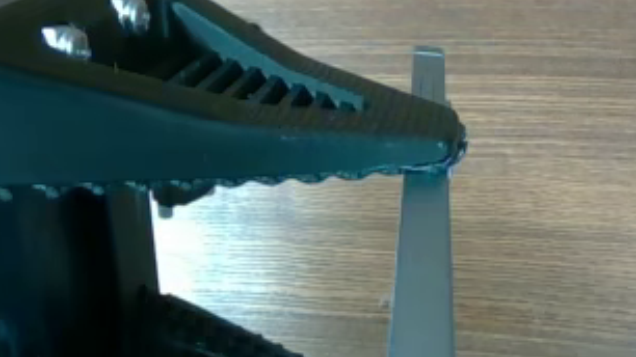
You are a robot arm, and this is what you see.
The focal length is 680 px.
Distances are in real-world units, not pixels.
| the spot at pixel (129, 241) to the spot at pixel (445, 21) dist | 311 mm |
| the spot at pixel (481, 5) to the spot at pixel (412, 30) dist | 46 mm |
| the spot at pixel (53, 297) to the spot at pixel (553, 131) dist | 324 mm |
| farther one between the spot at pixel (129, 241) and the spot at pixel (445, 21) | the spot at pixel (445, 21) |
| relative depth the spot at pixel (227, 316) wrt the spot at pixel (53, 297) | 256 mm |
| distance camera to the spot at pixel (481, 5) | 432 mm |
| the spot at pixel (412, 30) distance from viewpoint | 436 mm |
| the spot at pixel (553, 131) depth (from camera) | 399 mm |
